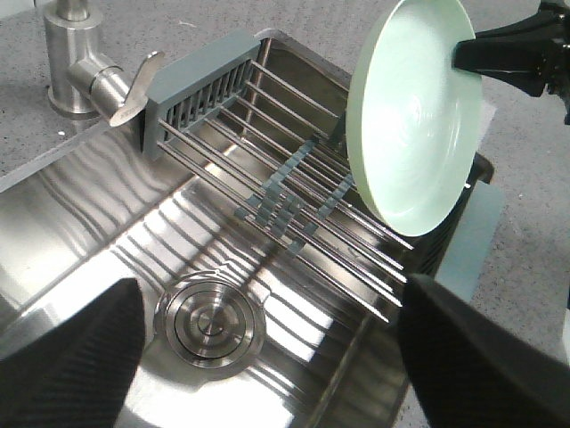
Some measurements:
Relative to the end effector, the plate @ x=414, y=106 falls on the right.
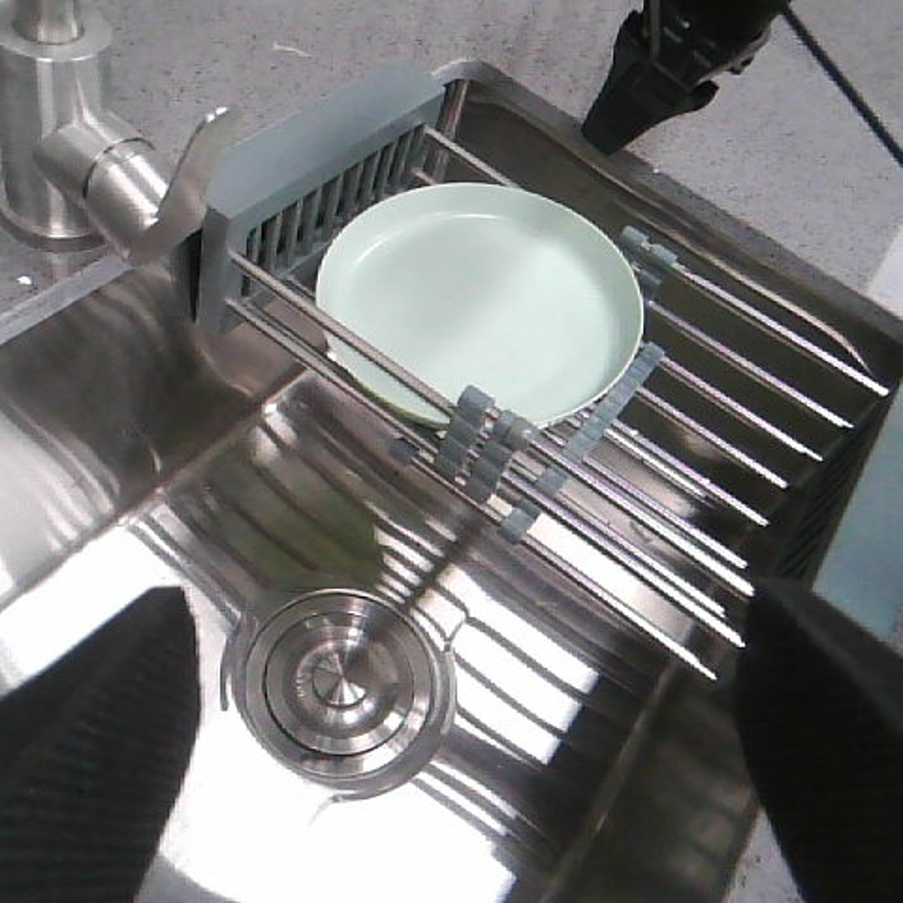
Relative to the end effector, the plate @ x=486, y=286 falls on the right.
